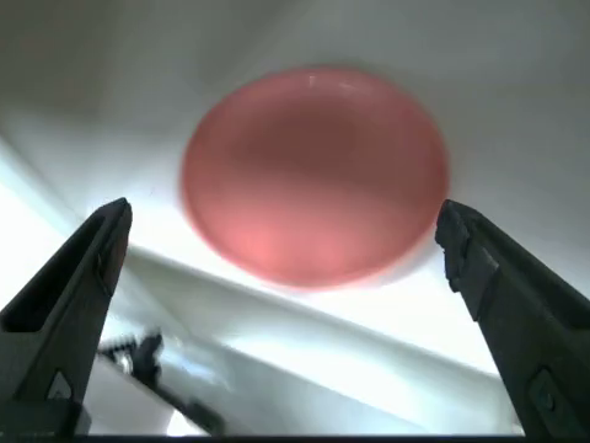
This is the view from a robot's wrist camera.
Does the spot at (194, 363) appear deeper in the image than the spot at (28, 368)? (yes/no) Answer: Yes.
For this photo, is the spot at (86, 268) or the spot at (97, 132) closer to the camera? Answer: spot at (86, 268)
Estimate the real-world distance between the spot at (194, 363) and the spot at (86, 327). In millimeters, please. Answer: 538
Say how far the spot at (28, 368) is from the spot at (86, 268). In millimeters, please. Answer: 26
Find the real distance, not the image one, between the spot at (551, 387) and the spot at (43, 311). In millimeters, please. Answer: 97
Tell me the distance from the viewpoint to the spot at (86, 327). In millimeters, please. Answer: 83
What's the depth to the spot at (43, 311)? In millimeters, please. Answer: 74
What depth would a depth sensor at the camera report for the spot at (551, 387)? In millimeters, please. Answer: 77
